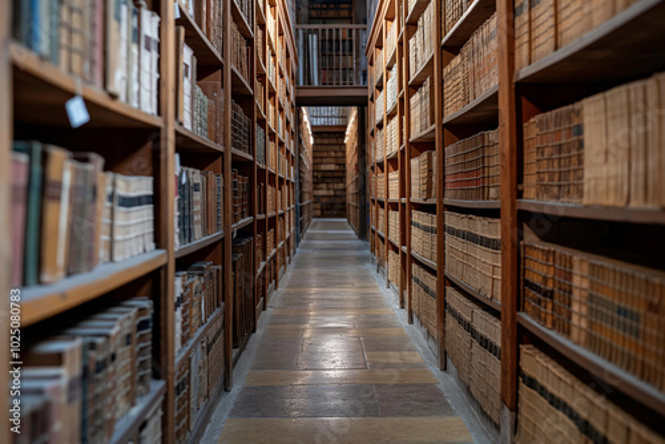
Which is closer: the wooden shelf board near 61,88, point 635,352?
the wooden shelf board near 61,88
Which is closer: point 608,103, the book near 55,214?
the book near 55,214
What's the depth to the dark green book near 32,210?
~1.2 meters
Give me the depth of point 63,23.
~1.2 meters
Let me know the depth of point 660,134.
~1.3 meters
